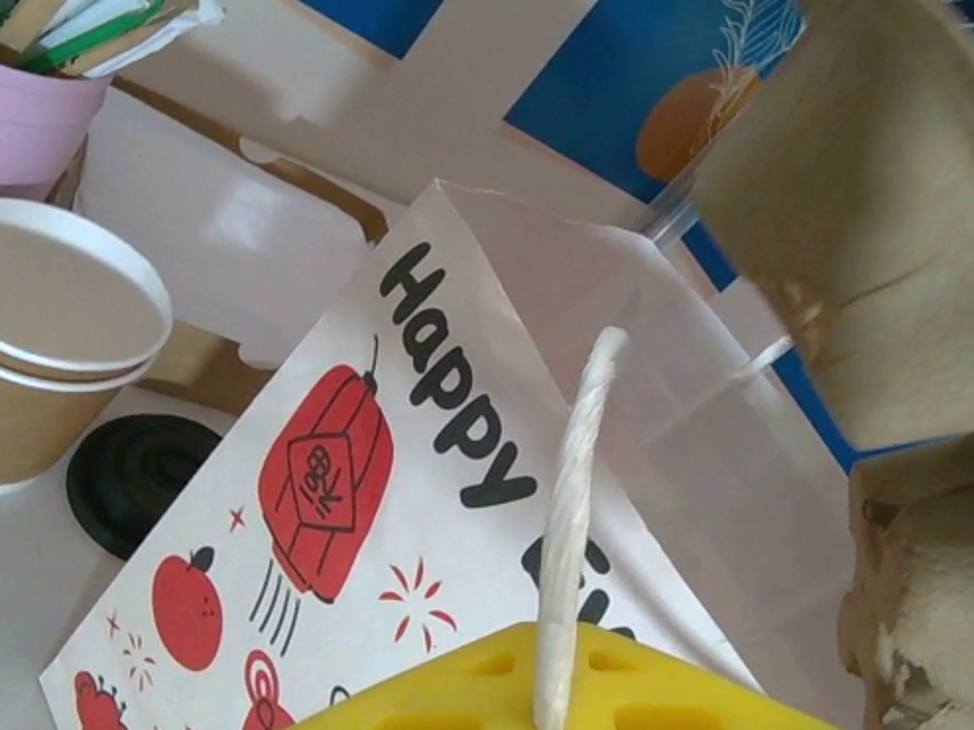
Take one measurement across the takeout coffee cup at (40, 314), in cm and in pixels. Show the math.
Real size ≈ 11.3 cm
Opposite edges: (40, 205), (40, 473)
Size in pixels = 473 - 205 = 268 px
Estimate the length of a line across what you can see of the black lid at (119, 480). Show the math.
Real size ≈ 7.1 cm
Opposite edges: (83, 527), (171, 416)
Size in pixels = sqrt((171 - 83)^2 + (527 - 416)^2) = 142 px
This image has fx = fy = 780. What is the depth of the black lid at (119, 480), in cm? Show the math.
Depth = focal length * real size / size in pixels = 780 * 7.1 / 142 = 39.0 cm
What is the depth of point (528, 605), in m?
0.16
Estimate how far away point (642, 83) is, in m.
0.80
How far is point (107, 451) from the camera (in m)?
0.36
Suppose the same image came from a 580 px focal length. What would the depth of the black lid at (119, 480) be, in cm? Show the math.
Depth = focal length * real size / size in pixels = 580 * 7.1 / 142 = 29.0 cm
